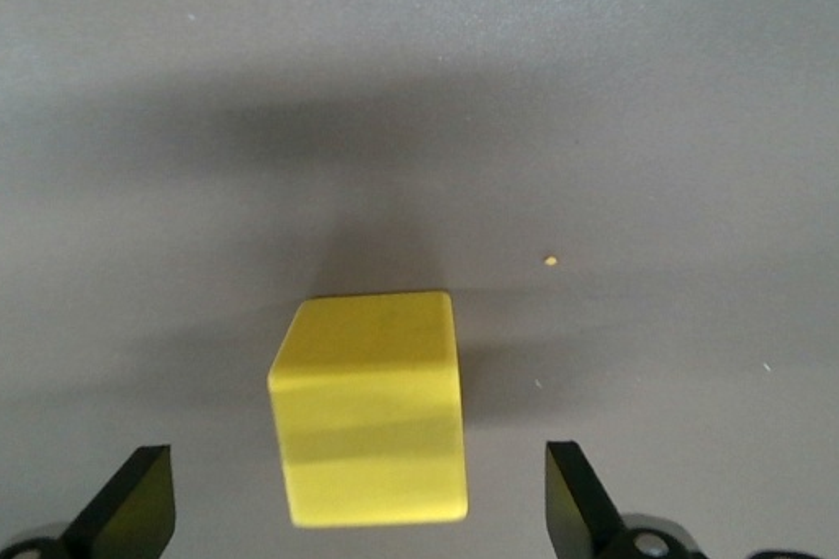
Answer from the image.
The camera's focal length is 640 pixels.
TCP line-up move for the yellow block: Right by 0.2 centimeters, up by 1.1 centimeters
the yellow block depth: 16.7 centimeters
